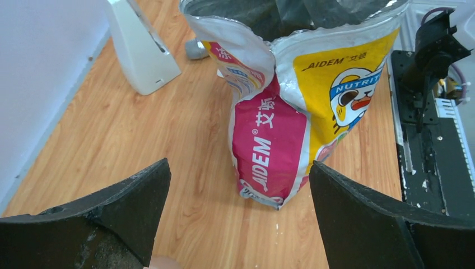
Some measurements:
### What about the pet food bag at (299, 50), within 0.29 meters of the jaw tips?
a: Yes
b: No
a

